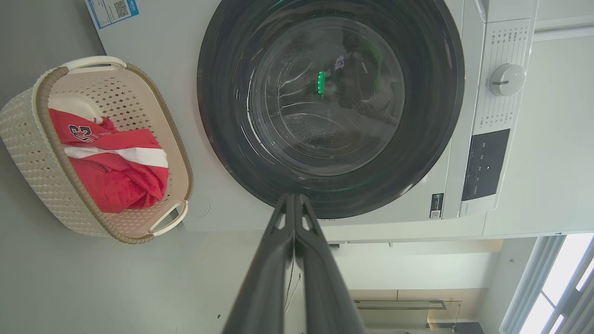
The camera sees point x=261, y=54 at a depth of 16.3 inches.
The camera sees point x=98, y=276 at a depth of 15.9 inches.
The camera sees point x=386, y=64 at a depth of 15.9 inches.
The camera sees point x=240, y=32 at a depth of 15.1 inches.
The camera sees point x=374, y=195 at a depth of 18.4 inches.
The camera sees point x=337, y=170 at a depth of 19.5 inches.
